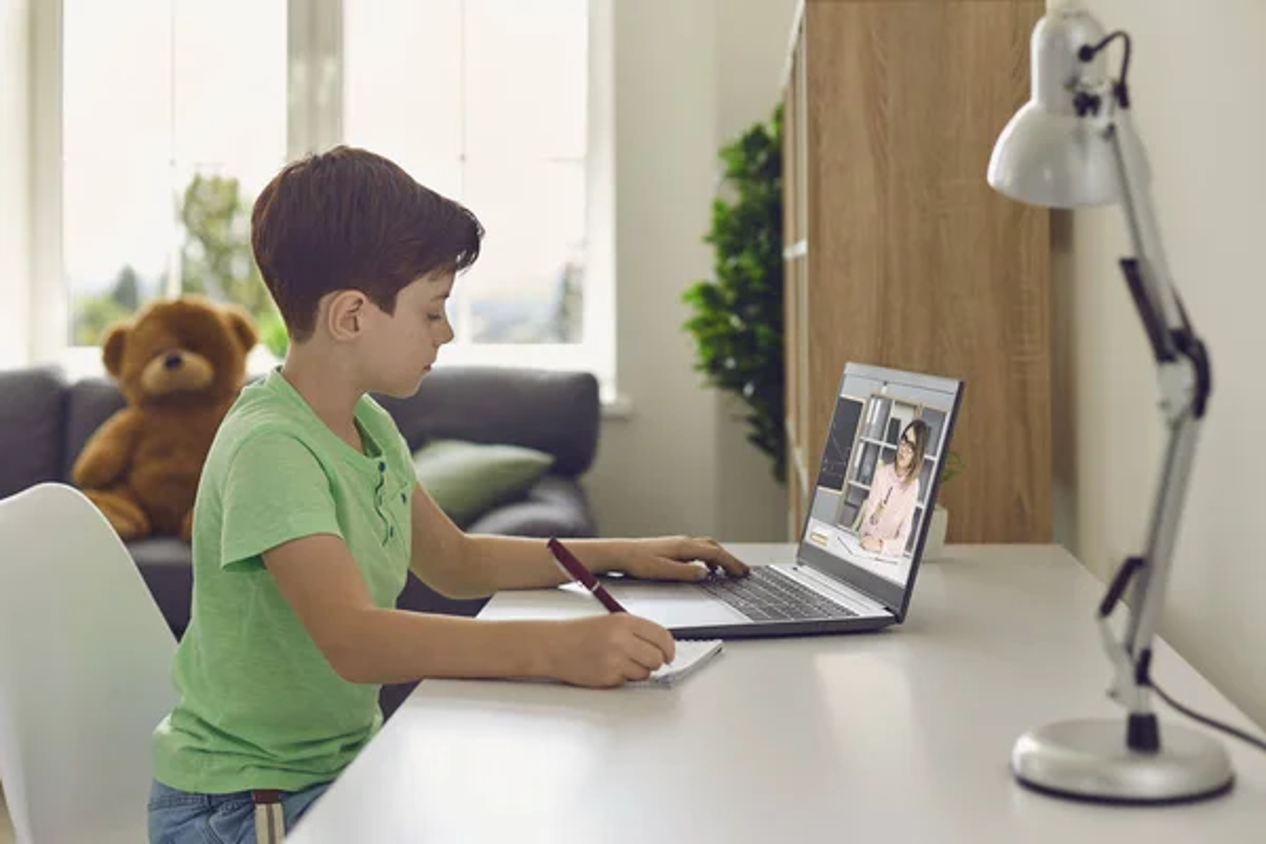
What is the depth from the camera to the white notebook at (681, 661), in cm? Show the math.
Edge pixels: (626, 684), (722, 642)
Real size across the view ≈ 8.8 cm
Size in pixels = √((722 - 626)² + (684 - 642)²) = 105 px
Focal length ≈ 1660 px
Distance = focal length · real size / size in pixels = 1660 · 8.8 / 105 = 139.1 cm
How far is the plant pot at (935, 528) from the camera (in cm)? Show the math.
Edge pixels: (944, 507), (931, 560)
Real size across the view ≈ 6.6 cm
Size in pixels = √((944 - 931)² + (560 - 507)²) = 55 px
Distance = focal length · real size / size in pixels = 1660 · 6.6 / 55 = 199.2 cm
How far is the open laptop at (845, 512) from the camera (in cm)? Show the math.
Edge pixels: (684, 639), (961, 380)
Real size across the view ≈ 38.4 cm
Size in pixels = √((961 - 684)² + (639 - 380)²) = 379 px
Distance = focal length · real size / size in pixels = 1660 · 38.4 / 379 = 168.2 cm
